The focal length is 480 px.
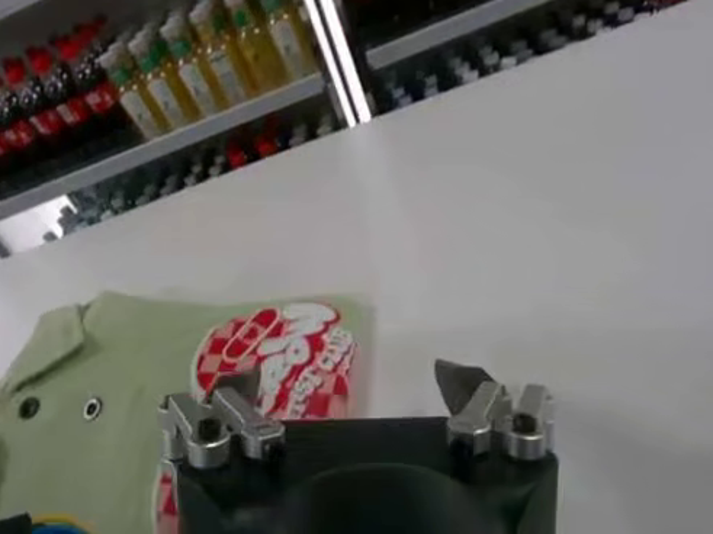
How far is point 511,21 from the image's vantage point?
46.65 inches

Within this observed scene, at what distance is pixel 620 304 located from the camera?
25.7 centimetres

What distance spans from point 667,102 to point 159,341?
1.439ft

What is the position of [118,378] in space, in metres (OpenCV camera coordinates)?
(-0.176, 0.082, 0.346)

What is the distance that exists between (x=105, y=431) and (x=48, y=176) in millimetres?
1035

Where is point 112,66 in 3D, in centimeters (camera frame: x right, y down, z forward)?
(-51.1, -42.0, 98.7)

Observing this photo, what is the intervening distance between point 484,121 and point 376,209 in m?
0.146

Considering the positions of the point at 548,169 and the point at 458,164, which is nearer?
the point at 548,169

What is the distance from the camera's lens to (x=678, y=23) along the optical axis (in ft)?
1.561

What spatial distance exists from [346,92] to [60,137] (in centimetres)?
66.3

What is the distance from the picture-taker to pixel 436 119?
49.2cm

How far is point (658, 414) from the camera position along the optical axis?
0.210m

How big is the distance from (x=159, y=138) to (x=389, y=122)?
0.725 m

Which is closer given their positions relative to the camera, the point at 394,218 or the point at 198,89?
the point at 394,218

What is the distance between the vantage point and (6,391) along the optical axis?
36.9 centimetres

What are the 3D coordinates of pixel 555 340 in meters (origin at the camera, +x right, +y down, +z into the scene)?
(0.103, 0.038, 0.253)

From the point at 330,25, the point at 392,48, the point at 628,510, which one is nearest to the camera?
the point at 628,510

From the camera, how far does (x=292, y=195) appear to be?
1.562 ft

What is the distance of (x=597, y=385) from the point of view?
22.8 cm

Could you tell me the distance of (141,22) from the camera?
1.147 metres

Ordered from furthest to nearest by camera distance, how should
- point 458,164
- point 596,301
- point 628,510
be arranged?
point 458,164 → point 596,301 → point 628,510

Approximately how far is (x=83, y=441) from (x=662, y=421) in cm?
33.2

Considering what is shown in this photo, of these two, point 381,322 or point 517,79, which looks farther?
point 517,79
